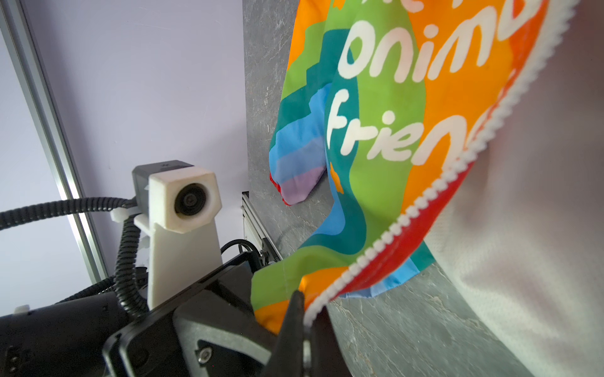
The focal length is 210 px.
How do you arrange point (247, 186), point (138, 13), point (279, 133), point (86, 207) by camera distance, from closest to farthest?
point (86, 207), point (279, 133), point (138, 13), point (247, 186)

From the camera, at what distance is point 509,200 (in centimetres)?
10.1

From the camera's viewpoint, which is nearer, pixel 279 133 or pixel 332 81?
pixel 332 81

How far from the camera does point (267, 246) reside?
0.492 m

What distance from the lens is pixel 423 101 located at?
0.114 metres

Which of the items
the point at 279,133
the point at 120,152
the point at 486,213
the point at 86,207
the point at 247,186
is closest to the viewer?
the point at 486,213

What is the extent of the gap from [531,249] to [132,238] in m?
0.219

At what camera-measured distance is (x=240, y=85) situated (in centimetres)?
57.6

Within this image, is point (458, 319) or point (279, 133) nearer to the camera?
point (458, 319)

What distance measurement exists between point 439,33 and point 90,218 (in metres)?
0.718

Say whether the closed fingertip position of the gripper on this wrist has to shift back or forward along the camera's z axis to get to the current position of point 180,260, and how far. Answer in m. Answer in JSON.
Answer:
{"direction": "forward", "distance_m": 0.040}

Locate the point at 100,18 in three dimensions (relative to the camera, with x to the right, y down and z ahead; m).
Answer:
(-0.410, -0.306, 0.422)

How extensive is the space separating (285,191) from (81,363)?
23.3cm

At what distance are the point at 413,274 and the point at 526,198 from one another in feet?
0.298

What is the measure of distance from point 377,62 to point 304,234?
25.5 cm

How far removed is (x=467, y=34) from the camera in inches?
3.90

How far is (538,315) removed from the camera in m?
0.091

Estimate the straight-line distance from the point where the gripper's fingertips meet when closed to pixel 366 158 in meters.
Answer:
0.086

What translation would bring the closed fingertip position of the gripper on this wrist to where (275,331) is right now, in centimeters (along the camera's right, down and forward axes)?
(-1.4, 1.8, 0.8)

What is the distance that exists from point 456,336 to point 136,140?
2.168 feet

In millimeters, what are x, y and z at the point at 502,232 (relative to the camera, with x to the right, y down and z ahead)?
(95, 23, 102)

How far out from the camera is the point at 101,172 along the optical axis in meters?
0.502

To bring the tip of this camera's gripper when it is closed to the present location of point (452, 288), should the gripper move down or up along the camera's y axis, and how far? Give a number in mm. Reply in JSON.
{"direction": "down", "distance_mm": 18}

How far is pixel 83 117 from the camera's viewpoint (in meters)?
0.457

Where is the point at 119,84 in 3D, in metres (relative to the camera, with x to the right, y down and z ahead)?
(-0.410, -0.201, 0.466)

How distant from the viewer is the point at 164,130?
0.532 metres

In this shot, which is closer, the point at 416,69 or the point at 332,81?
the point at 416,69
